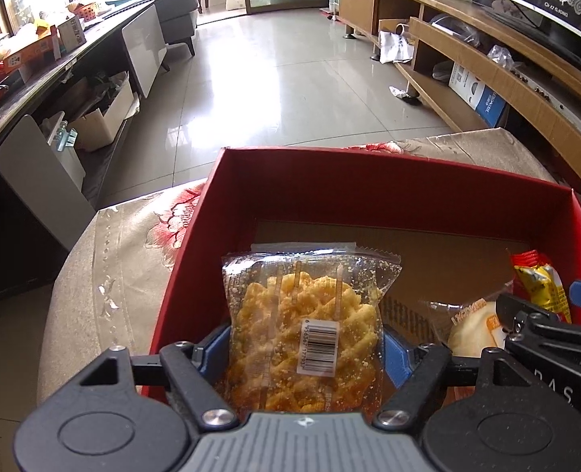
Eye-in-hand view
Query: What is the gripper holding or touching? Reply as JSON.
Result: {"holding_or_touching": "clear plastic package of golden-brown, lumpy food with a barcode label"}
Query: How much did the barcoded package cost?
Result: I can't tell its price from the photo.
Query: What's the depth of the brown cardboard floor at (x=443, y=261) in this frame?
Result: 20.7 centimeters
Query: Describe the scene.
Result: A dark gripper with blue pads is at a clear package of golden-brown food over an open red box. Other packaged items are in the right side of the box, which rests on a beige surface with red floral patterns. Behind it are a shiny tiled floor, a dark-sided counter on the left and wooden shelves on the right.
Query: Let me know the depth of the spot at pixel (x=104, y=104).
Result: 60.6 centimeters
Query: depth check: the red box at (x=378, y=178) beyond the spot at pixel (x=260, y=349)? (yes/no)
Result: yes
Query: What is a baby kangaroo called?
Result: A joey
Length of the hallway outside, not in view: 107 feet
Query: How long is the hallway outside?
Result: The hallway outside is 107 feet long.
